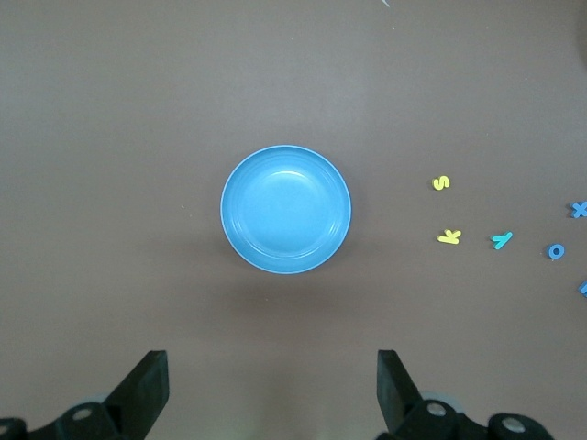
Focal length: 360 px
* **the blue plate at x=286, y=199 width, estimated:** 19.6 cm
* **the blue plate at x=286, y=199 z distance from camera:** 55.1 cm
